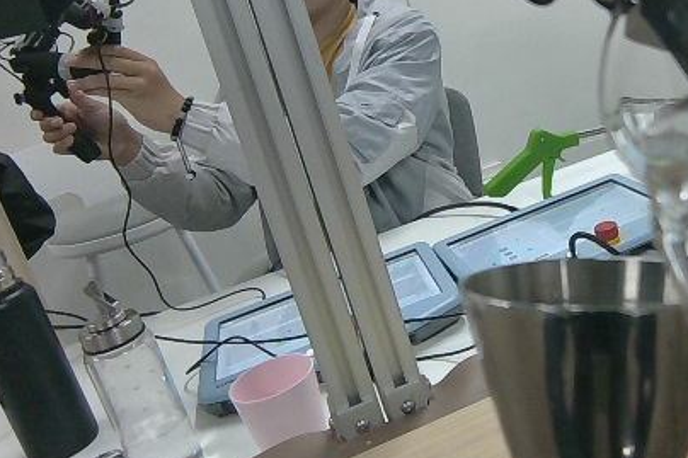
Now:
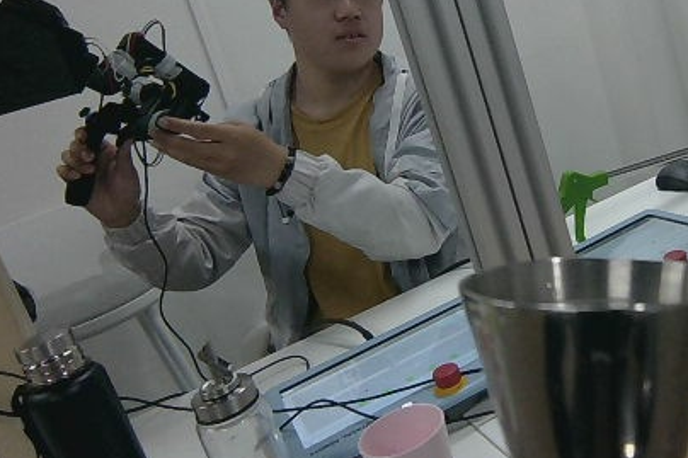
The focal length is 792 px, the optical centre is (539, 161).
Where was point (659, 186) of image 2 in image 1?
hidden
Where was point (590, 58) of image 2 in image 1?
hidden
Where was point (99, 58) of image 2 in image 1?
out of view
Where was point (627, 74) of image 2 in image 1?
hidden
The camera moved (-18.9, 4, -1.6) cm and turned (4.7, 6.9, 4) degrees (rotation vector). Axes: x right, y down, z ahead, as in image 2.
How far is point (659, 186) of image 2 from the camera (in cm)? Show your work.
Match in image 1: hidden, so can't triangulate
Depth: about 137.0 cm
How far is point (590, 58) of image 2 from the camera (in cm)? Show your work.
Match in image 1: hidden, so can't triangulate
Depth: about 287.5 cm
